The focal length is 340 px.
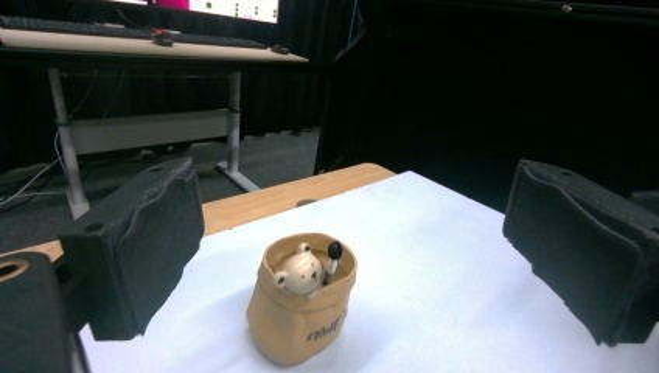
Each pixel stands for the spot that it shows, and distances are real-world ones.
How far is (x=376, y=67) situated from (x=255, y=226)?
3.865 ft

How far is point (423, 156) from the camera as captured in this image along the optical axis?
1.384m

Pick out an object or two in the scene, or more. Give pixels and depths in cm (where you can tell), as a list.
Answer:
- black-tipped stick (333, 260)
- bear figurine (300, 271): 22.3 cm

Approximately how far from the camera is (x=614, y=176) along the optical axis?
0.903 m

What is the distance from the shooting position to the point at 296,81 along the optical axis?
100.14 inches

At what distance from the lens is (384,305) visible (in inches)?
13.51

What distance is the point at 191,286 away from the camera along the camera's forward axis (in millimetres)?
328

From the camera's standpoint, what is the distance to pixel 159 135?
165.3 cm

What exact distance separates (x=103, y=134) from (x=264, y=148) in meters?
1.117

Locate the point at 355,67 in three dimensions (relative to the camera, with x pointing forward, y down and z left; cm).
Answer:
(145.4, -51.5, -11.0)

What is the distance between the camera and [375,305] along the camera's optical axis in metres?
0.341

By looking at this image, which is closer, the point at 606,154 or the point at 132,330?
the point at 132,330

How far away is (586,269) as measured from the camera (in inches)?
2.80

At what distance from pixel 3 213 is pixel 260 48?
1284 mm

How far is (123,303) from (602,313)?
0.095 m

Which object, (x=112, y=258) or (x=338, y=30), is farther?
(x=338, y=30)

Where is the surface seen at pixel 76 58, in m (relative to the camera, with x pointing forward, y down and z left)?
(0.851, -0.327, 0.643)

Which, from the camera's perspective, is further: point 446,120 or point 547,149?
point 446,120
